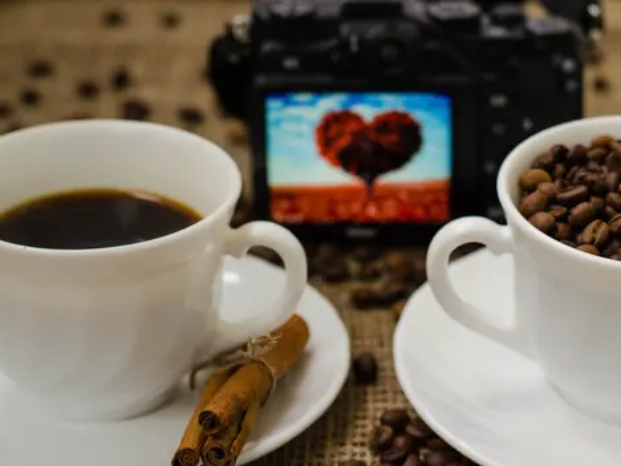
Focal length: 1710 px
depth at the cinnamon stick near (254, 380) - 50.0 cm
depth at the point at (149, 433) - 49.7 cm
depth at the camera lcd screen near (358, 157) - 59.8 cm
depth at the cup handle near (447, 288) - 50.5 cm
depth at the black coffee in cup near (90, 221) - 51.7 cm
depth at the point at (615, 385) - 48.7 cm
